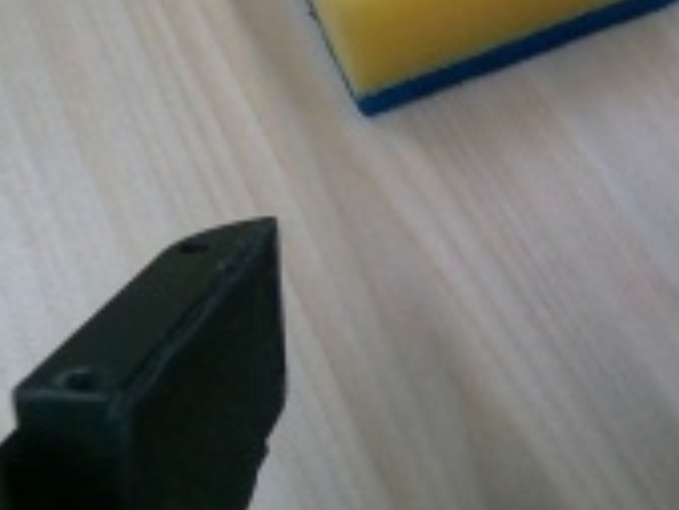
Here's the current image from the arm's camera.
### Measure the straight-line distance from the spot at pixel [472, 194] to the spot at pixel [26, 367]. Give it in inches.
approx. 3 inches

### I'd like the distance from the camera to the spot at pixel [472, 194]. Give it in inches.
approx. 6 inches

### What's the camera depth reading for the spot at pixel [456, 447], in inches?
approx. 5 inches

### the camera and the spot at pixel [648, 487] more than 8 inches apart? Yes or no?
no

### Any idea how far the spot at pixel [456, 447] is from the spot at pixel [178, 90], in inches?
approx. 3 inches

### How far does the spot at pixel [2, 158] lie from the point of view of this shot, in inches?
approx. 7 inches

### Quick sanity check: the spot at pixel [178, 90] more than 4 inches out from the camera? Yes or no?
yes

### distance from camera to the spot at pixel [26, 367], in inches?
approx. 6 inches

